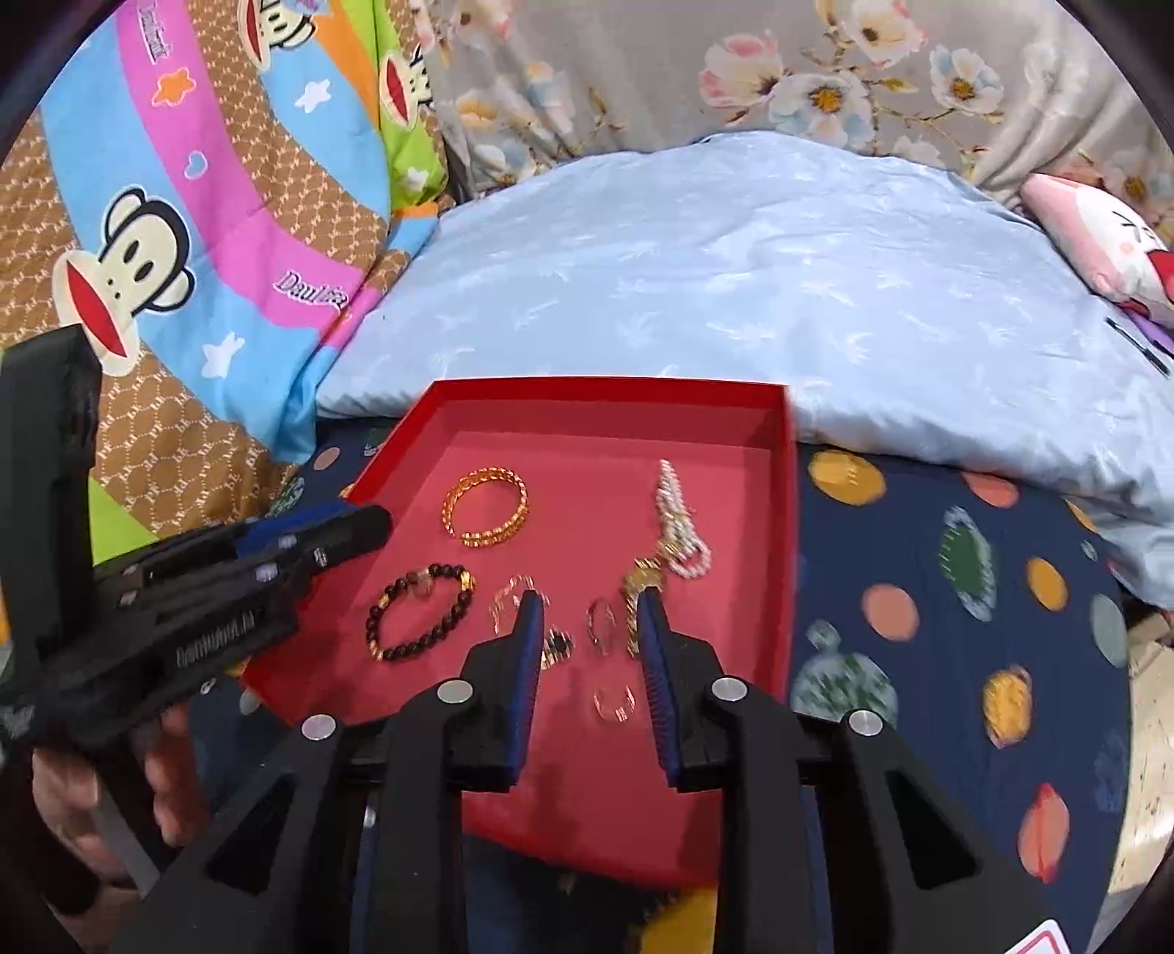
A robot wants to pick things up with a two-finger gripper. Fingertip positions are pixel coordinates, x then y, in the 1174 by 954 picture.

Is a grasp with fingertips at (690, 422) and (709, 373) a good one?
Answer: Yes

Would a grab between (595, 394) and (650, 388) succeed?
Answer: No

